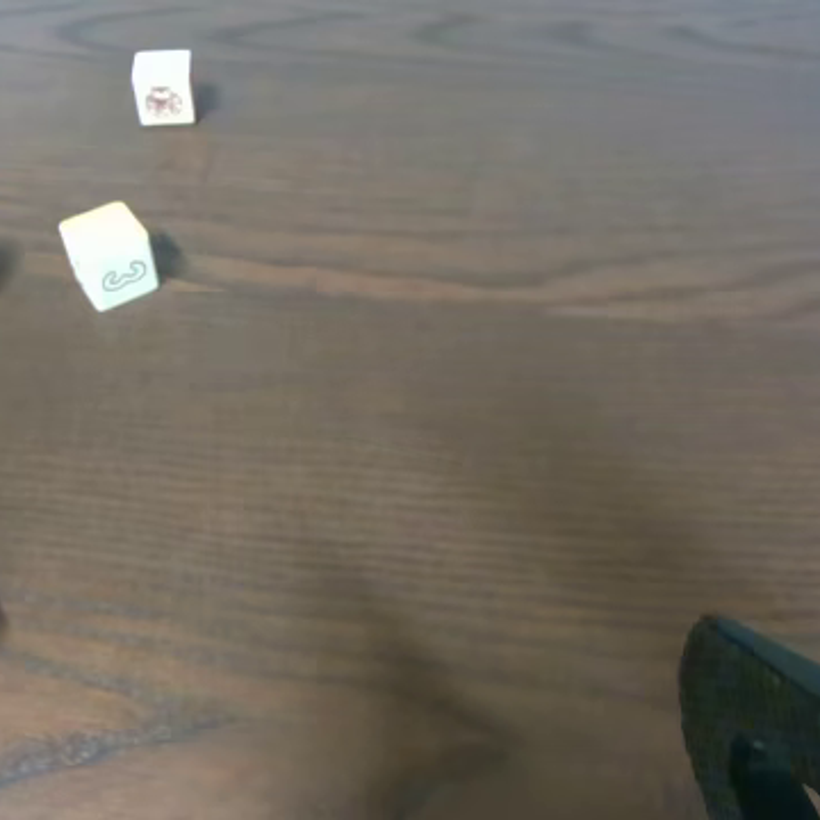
Q: Looking at the gripper camera image, is the white block @ column 162, row 67 narrower than 2.1 cm? (Y/N)
A: N
Q: answer left or right: which way must the white block @ column 162, row 67 move to be horizontally centred in the image?
A: right
